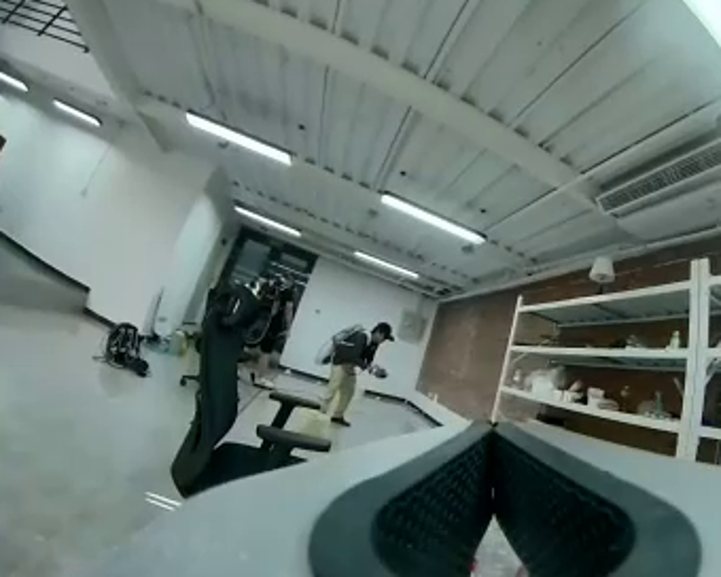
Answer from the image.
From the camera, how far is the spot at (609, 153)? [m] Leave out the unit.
1.73
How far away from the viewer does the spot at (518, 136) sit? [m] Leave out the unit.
2.02
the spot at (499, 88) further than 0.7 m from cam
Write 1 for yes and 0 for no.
1
